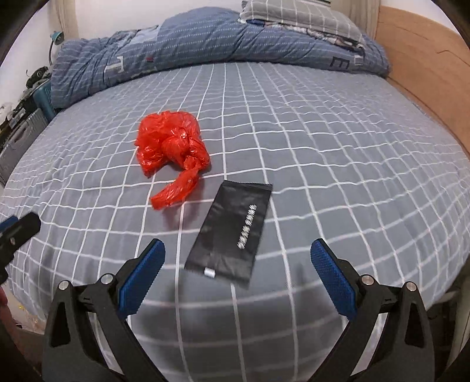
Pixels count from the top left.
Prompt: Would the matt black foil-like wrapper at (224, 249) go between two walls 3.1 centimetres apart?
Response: No.

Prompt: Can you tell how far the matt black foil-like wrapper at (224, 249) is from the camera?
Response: 160 millimetres.

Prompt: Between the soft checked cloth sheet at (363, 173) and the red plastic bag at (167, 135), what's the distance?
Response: 283 millimetres.

